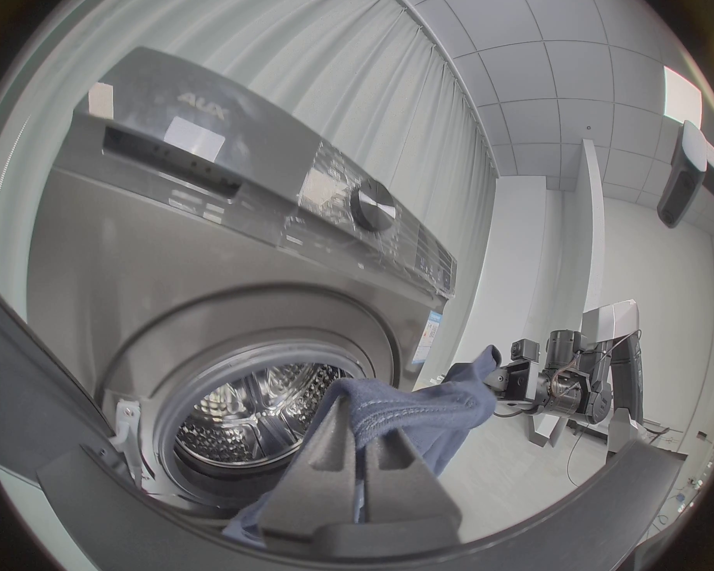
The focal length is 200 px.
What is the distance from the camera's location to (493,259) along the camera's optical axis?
2203 mm

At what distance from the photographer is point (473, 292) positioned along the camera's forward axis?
2.17 m

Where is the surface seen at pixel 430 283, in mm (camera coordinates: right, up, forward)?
(124, 3, 329)

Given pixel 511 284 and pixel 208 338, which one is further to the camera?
pixel 511 284

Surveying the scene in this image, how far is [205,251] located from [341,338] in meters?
0.18

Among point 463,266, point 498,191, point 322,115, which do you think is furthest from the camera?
point 498,191

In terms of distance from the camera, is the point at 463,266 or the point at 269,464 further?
the point at 463,266

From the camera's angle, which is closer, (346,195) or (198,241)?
(198,241)

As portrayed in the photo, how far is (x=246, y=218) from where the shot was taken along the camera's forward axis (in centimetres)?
14.2

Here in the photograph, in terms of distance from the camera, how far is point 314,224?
18.0 centimetres

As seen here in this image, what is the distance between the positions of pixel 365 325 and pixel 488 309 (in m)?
2.44

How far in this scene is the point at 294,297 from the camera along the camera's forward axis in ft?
0.65

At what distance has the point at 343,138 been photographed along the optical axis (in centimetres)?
75.7

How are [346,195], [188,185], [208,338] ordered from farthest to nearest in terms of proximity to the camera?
[346,195] → [208,338] → [188,185]

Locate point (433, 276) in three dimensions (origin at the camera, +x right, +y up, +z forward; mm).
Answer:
(133, 15, 336)

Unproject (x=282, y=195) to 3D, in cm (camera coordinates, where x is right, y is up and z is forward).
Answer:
(-6.0, 7.2, 14.8)

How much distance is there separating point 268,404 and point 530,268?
2763 mm

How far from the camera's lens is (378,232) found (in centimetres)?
22.8

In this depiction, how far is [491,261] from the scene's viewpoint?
2.22 metres

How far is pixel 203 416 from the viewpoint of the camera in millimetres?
355

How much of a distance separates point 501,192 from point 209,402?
3.39 metres

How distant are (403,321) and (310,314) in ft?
0.54

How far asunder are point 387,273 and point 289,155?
0.18 metres
